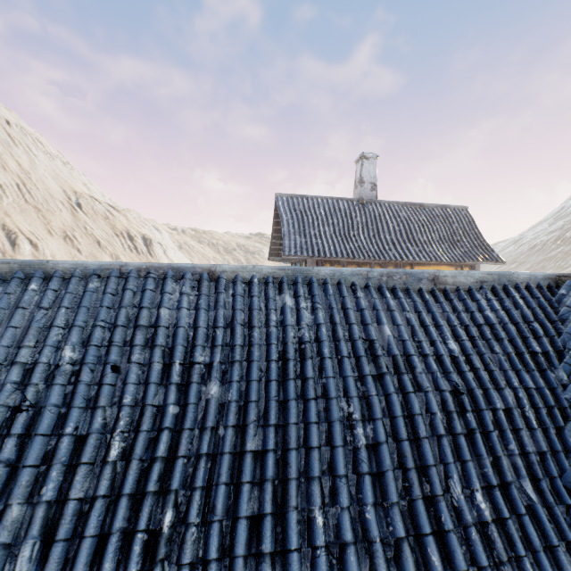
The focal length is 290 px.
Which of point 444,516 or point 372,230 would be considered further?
point 372,230

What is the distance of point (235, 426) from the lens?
8.33 feet

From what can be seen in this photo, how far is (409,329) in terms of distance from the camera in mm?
3363

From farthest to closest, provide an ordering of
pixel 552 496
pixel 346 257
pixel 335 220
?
pixel 335 220 → pixel 346 257 → pixel 552 496

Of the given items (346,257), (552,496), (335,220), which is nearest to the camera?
(552,496)

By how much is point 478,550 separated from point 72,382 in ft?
11.8

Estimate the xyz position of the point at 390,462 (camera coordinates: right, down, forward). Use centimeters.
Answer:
(93, 156, 252)

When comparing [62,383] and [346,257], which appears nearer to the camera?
[62,383]

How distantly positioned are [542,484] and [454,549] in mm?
1161

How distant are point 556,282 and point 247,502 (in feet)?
16.3

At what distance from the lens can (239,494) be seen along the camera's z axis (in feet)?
7.35

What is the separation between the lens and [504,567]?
219 centimetres

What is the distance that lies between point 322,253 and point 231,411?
9.40 meters

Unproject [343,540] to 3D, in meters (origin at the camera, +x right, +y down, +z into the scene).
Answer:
(0.44, 1.94, 2.18)

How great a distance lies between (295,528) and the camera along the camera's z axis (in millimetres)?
2174

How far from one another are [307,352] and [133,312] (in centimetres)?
185

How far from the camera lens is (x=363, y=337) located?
3.20 meters

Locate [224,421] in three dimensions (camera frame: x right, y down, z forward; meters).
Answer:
(-0.54, 1.21, 2.54)

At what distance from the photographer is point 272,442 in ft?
8.13

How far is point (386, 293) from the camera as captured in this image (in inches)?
141

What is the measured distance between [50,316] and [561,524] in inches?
198

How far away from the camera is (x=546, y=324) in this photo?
11.9 feet

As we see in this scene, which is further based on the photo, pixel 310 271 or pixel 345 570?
pixel 310 271
